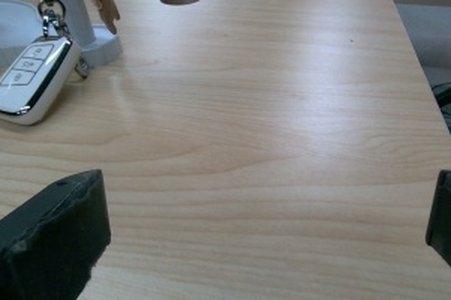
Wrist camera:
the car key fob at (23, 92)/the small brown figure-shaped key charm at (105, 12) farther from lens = The small brown figure-shaped key charm.
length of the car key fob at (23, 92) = 6.3 cm.
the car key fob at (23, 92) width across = 3.7 cm.
